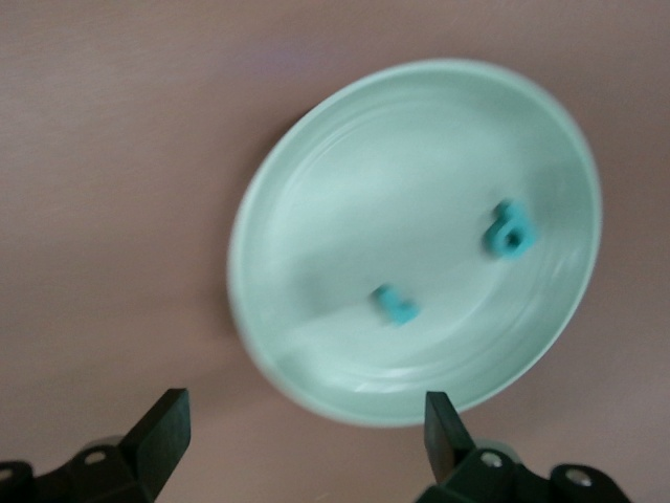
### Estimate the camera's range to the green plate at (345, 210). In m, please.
0.215 m

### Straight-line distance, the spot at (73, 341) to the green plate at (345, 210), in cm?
16.4 cm

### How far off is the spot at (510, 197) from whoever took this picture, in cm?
23.0 cm

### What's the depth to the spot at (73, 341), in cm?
21.8 cm

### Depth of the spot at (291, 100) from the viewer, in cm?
19.6 cm

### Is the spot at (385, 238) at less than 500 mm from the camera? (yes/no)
Yes

